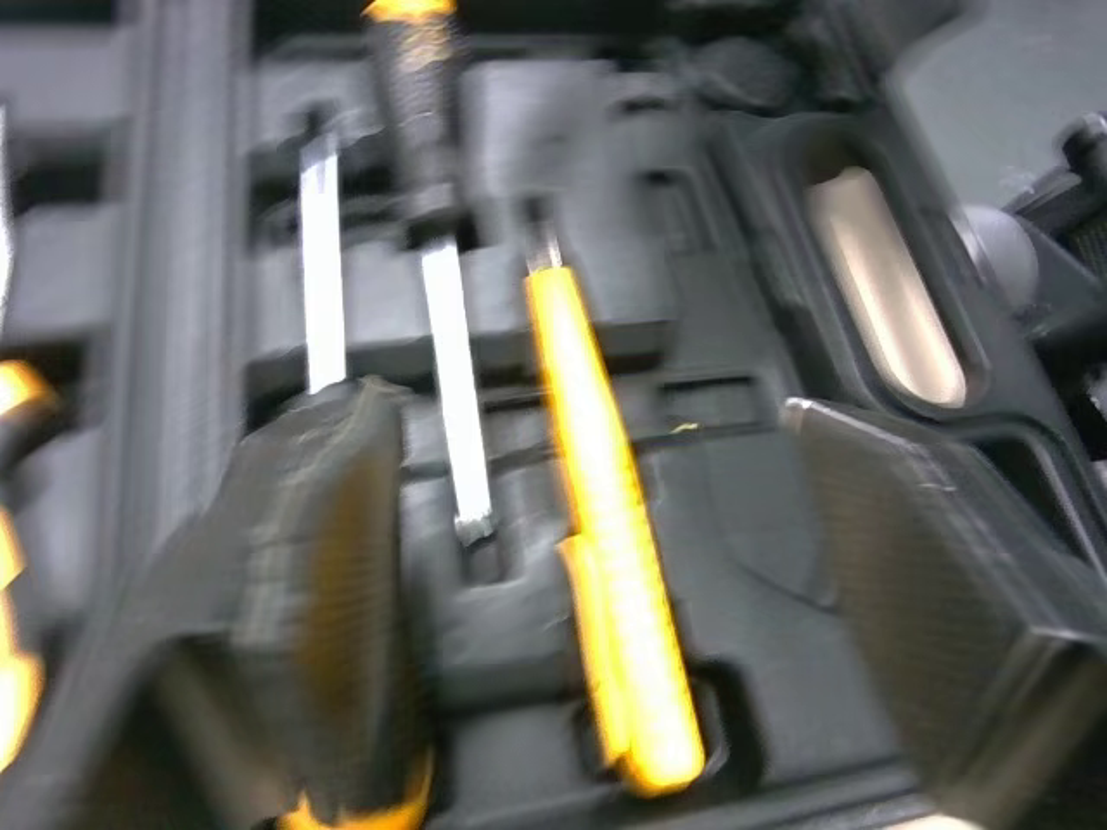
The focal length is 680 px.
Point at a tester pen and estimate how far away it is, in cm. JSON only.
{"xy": [607, 590], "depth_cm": 12.1}
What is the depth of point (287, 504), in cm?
6.4
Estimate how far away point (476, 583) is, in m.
0.124
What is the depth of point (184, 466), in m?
0.125
